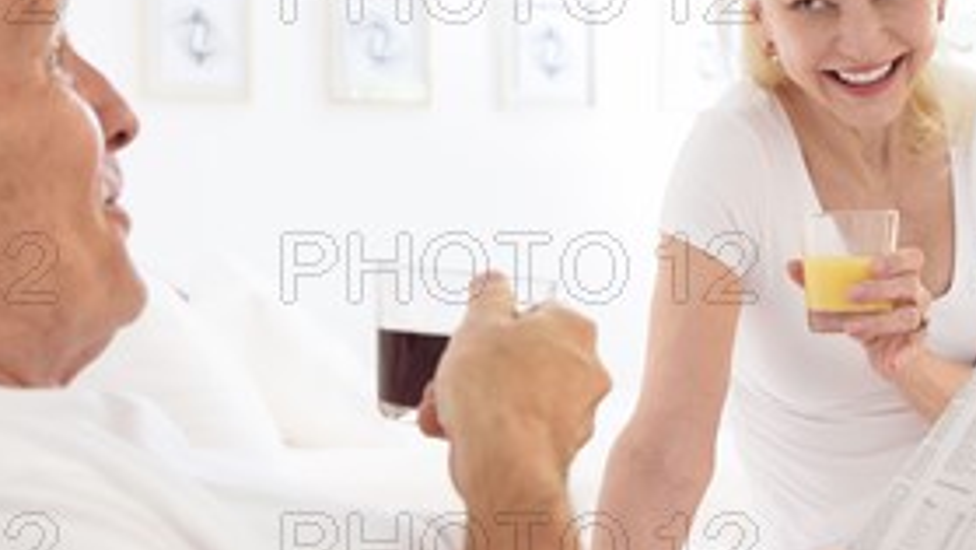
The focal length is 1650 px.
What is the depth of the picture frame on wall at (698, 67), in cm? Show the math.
Edges: (692, 19), (692, 117)
Real size: about 30.3 cm
Size in the image = 117 - 19 = 98 px
Depth = focal length * real size / size in the image = 1650 * 30.3 / 98 = 510.2 cm
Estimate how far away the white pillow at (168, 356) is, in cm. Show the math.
Edges: (119, 333), (285, 446)
Real size: about 31.3 cm
Size in the image = sqrt((285 - 119)^2 + (446 - 333)^2) = 201 px
Depth = focal length * real size / size in the image = 1650 * 31.3 / 201 = 256.9 cm
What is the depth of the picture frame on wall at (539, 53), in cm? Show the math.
Edges: (545, 8), (545, 108)
Real size: about 29.9 cm
Size in the image = 108 - 8 = 100 px
Depth = focal length * real size / size in the image = 1650 * 29.9 / 100 = 493.4 cm
